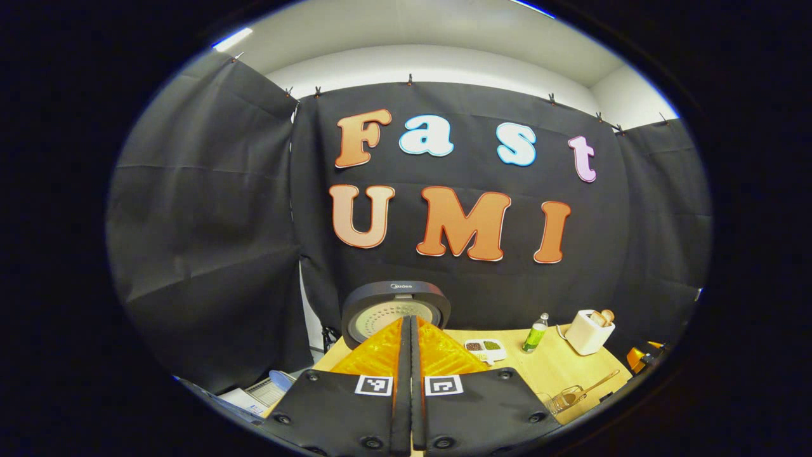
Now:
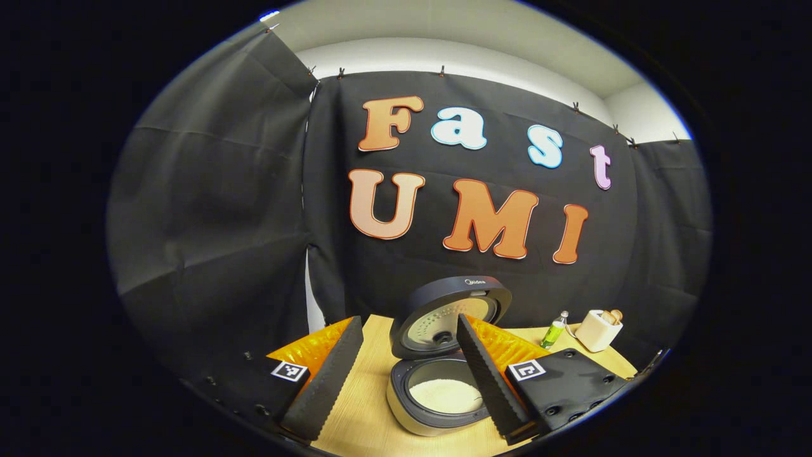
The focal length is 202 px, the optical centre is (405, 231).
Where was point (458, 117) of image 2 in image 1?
[425, 125]
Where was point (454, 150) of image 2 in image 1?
[422, 158]
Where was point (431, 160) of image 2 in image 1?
[401, 170]
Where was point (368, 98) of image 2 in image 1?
[342, 115]
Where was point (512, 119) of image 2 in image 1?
[481, 120]
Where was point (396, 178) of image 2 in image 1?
[369, 191]
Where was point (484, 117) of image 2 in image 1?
[451, 122]
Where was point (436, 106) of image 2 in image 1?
[404, 116]
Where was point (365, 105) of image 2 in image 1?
[339, 123]
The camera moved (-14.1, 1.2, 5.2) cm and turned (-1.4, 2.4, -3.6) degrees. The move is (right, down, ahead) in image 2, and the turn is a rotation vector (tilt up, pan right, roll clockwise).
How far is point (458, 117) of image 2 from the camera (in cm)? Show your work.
Same point in image 1: (425, 125)
Lens distortion: too large to triangulate
Depth by eye: about 73.5 cm
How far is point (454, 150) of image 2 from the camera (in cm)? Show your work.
Same point in image 1: (422, 158)
Lens distortion: too large to triangulate
Depth by eye: about 75.1 cm
